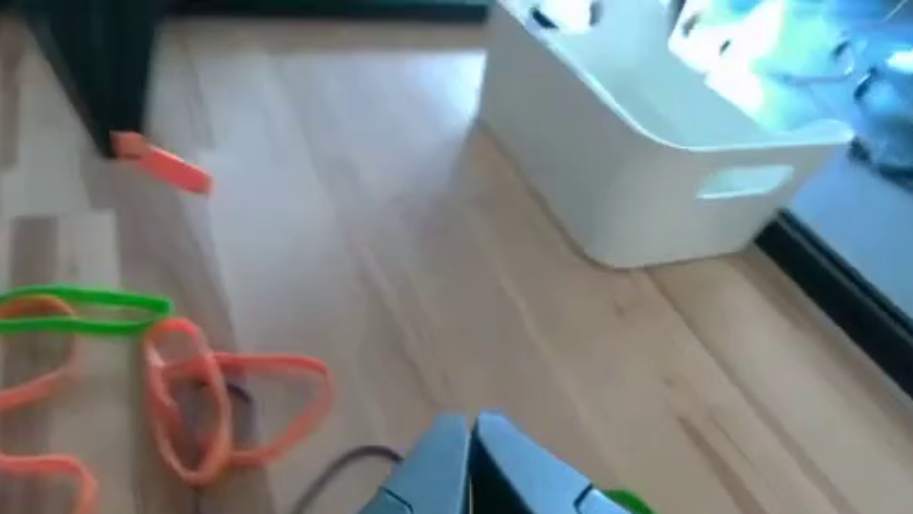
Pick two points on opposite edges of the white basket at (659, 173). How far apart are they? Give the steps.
Actual size ~ 19.9 cm
Edge pixels: (488, 40), (766, 222)
Size in pixels = sqrt((766 - 488)**2 + (222 - 40)**2) = 332 px
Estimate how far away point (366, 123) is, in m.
0.39
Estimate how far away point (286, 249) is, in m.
0.30
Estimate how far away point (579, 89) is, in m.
0.30
